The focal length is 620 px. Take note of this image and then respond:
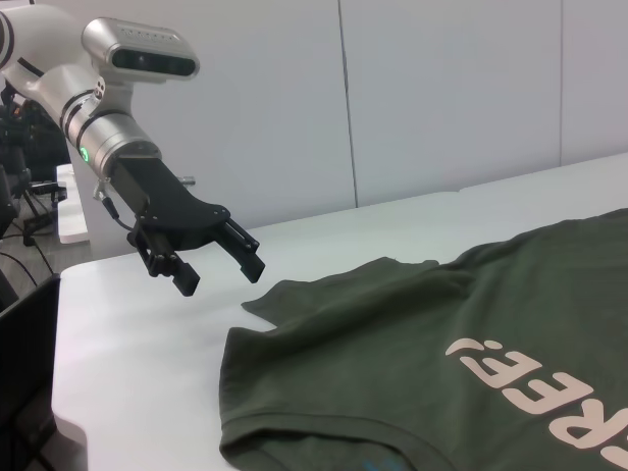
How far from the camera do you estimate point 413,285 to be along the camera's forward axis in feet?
1.853

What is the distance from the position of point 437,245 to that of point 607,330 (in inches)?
10.98

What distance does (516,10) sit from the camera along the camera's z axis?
97.2 centimetres

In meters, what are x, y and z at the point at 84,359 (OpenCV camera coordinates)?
(-0.208, 0.112, 0.565)

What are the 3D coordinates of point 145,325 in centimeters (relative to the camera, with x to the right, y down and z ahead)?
(-16.8, 9.0, 61.9)

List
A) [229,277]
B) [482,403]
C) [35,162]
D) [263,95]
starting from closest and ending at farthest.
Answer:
[482,403] < [229,277] < [263,95] < [35,162]

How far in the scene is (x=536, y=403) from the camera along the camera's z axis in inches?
15.74

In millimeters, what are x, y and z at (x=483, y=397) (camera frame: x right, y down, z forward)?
(113, 108, 411)

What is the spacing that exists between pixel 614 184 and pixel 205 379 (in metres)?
0.685

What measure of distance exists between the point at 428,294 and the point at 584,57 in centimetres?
67.6

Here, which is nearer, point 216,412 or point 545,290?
point 216,412

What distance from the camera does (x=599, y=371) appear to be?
16.71 inches

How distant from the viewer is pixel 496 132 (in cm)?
101.3

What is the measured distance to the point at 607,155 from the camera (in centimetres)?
108.8

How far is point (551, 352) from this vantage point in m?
0.459

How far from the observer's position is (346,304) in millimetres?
535

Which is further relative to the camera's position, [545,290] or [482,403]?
[545,290]

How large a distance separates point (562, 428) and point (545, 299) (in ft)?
0.628

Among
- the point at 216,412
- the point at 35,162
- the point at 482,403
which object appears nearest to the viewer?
the point at 482,403

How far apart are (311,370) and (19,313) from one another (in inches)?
17.20

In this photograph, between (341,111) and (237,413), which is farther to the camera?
(341,111)

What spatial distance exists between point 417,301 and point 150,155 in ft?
0.903

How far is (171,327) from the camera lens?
0.606 metres
